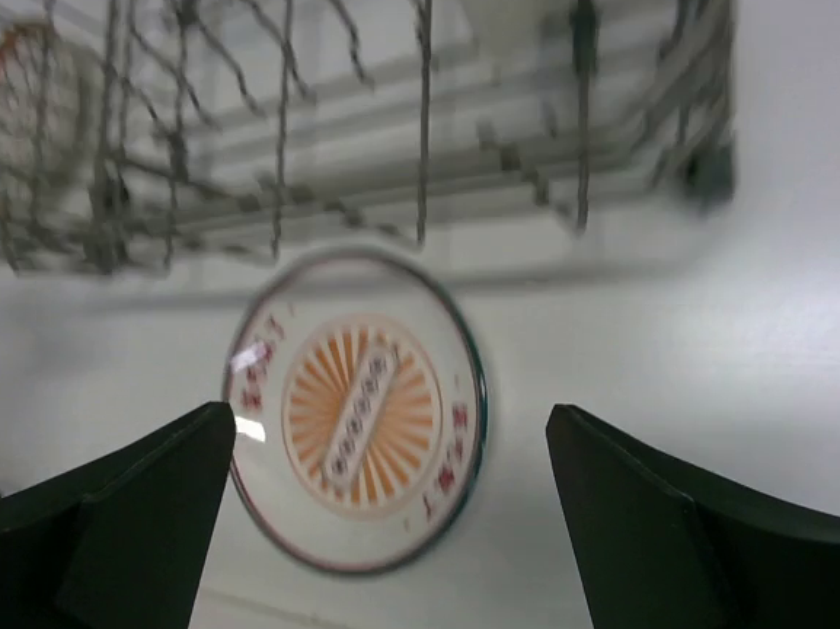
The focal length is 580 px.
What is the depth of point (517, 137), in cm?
32.2
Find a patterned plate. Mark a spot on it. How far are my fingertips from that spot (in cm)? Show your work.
Where the fingertips would meet: at (385, 417), depth ~ 14.9 cm
Patterned plate: at (354, 386), depth ~ 37.0 cm
Ahead = object depth - fingertip depth = 37.0 - 14.9 = 22.1 cm
Right of the fingertips ~ -2.4 cm
Down from the fingertips ~ 1.2 cm
Total distance = sqrt(ahead**2 + right**2 + down**2) = sqrt(22.1**2 + (-2.4)**2 + 1.2**2) = 22.3 cm
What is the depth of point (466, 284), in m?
0.338
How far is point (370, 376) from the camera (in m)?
0.365
